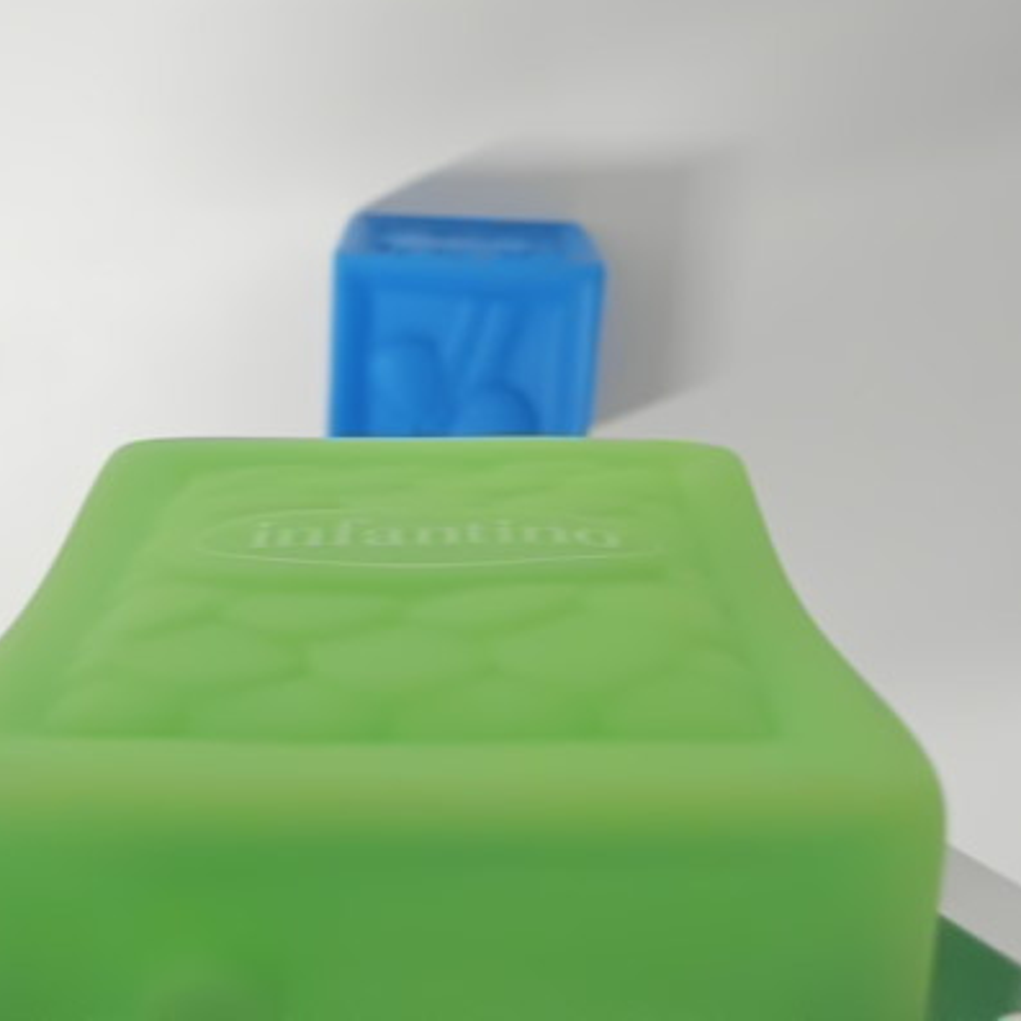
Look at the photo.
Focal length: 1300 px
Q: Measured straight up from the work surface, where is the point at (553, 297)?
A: 51 mm.
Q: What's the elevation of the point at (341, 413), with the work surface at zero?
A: 50 mm.
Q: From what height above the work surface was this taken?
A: 299 mm.
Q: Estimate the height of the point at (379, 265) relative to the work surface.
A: 48 mm.
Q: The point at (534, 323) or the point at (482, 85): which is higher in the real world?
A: The point at (534, 323).
